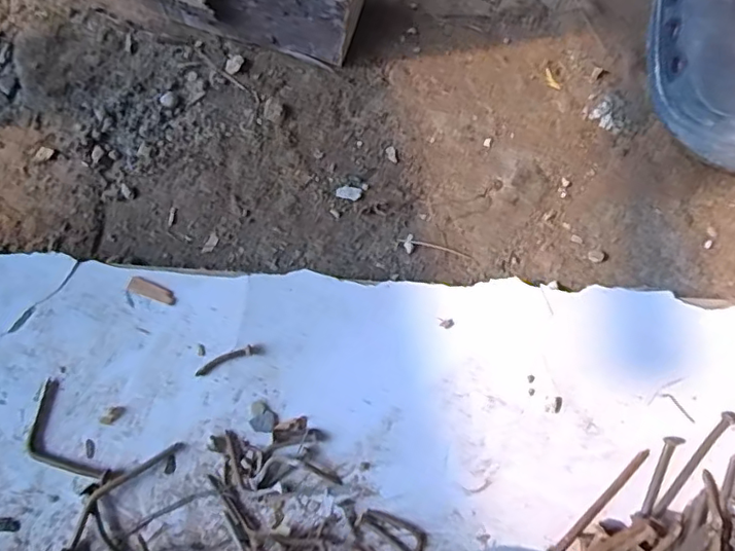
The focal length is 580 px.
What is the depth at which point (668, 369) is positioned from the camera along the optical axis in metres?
0.318

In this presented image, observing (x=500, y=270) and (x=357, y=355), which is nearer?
(x=357, y=355)

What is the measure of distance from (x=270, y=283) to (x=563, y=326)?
0.533ft

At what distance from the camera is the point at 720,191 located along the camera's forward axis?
0.365 m

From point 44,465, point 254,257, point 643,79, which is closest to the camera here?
point 44,465

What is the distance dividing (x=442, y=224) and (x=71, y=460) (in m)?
0.235

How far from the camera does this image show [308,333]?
1.020 feet

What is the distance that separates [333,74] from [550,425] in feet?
0.821

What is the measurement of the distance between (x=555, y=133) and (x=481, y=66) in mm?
66

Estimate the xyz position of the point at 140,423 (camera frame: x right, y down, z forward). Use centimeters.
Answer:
(-11.5, 7.5, 29.4)

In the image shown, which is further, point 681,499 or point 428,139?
point 428,139

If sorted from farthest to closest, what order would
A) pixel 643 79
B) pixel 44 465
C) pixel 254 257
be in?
pixel 643 79
pixel 254 257
pixel 44 465

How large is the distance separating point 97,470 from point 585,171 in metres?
0.322

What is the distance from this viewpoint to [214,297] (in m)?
0.311

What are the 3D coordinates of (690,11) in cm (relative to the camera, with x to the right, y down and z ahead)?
(20.1, -16.4, 36.2)

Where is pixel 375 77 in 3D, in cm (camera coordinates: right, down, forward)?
(0.5, -12.9, 37.8)

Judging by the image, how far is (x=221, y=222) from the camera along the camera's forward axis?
350mm

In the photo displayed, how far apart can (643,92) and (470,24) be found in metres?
0.122

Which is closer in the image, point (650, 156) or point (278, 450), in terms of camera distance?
point (278, 450)

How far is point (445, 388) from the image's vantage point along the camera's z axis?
1.018 ft

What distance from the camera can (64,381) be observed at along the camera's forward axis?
11.62 inches

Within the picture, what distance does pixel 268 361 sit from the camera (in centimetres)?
30.6

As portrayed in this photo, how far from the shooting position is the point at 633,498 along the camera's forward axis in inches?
11.71
